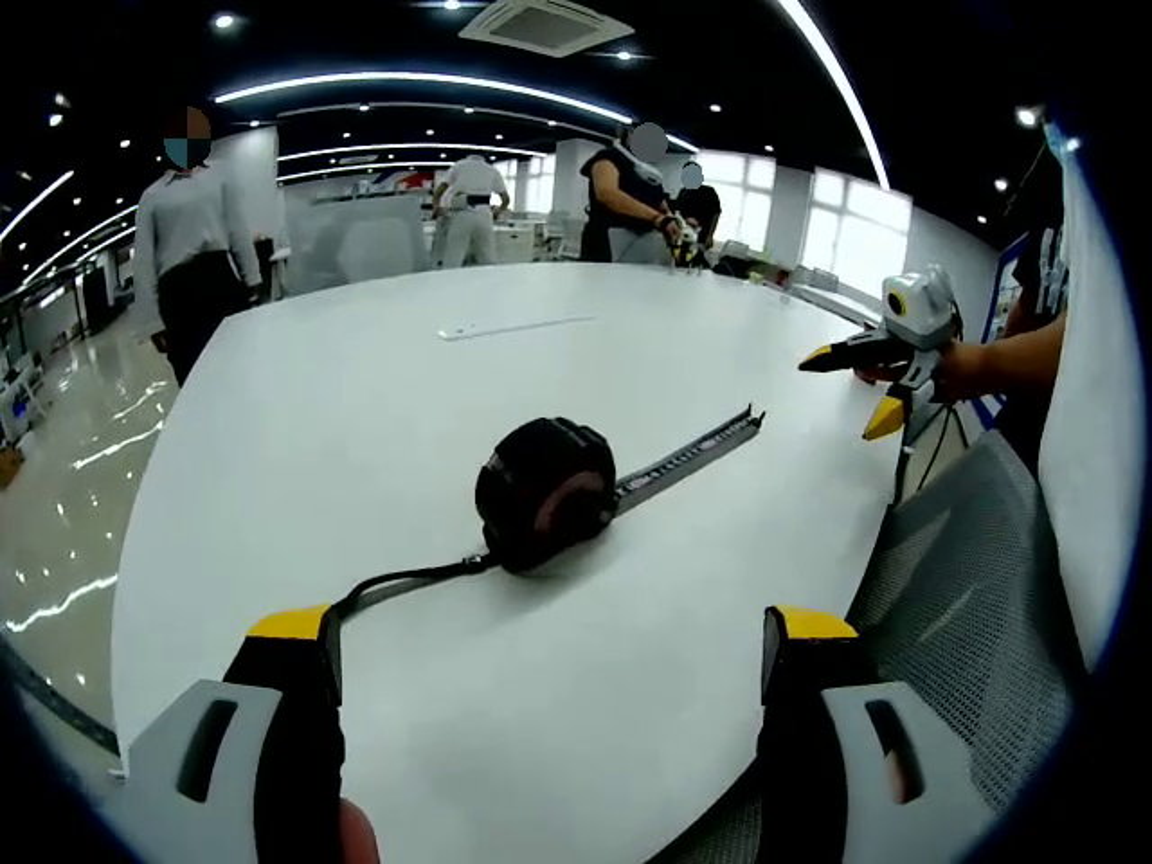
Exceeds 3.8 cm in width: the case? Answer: yes
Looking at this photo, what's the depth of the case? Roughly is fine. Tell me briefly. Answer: In this image, the depth of the case is roughly 20 cm.
